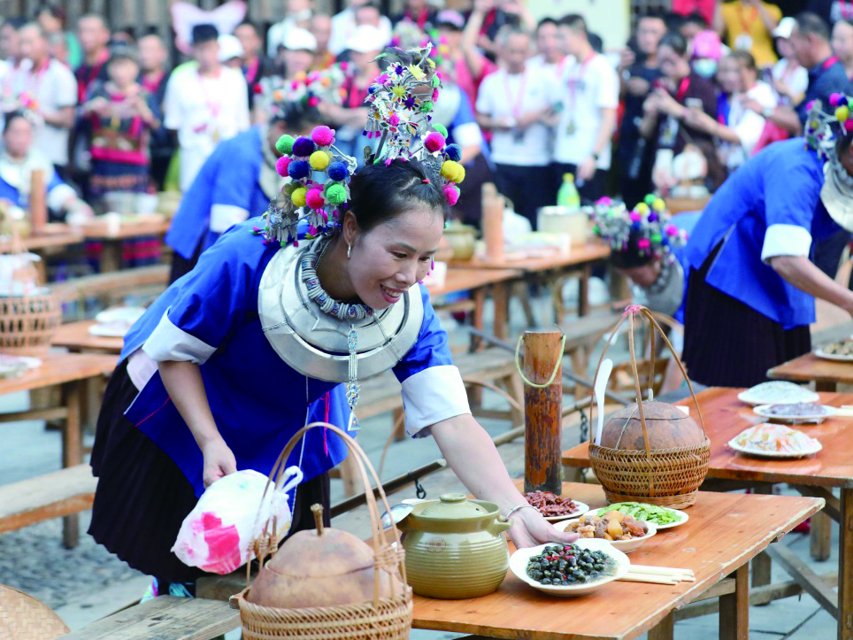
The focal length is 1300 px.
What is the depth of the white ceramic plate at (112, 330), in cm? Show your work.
Edges: (88, 328), (129, 328)
True size: about 14.3 cm
Size in pixels = 129 - 88 = 41 px
Distance = focal length * true size / size in pixels = 1300 * 14.3 / 41 = 453.4 cm
